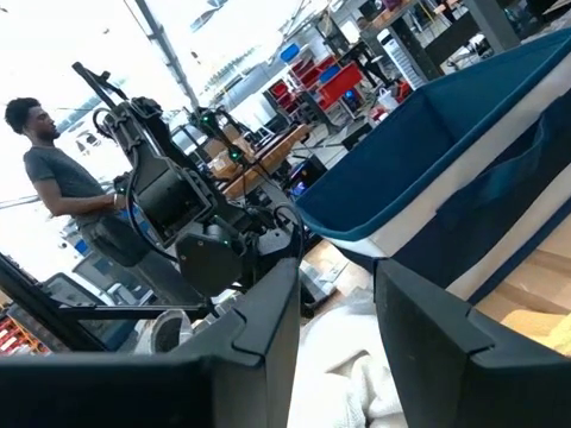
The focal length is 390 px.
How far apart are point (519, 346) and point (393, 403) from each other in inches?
9.83

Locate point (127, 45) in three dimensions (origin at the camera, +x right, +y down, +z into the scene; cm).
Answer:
(-178.5, -191.4, 444.4)

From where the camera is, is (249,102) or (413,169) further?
(249,102)

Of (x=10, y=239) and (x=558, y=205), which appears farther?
(x=10, y=239)

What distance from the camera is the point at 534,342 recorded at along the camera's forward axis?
0.061 metres

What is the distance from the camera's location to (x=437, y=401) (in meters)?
0.068

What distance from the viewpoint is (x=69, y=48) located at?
160.94 inches

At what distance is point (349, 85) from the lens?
4647 millimetres

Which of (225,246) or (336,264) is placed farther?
(336,264)

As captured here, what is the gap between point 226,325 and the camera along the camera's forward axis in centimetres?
6.8

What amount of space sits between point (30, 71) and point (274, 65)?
8.957 feet

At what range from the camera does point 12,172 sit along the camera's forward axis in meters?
4.322

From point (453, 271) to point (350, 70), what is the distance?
466.8cm

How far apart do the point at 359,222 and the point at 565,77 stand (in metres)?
0.317

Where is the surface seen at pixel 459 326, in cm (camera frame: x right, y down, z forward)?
(3.1, 2.0, 6.6)

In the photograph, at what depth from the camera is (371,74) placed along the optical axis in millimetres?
4568

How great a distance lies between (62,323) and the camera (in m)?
0.733

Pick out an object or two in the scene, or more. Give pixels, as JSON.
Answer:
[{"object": "person", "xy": [55, 167]}]
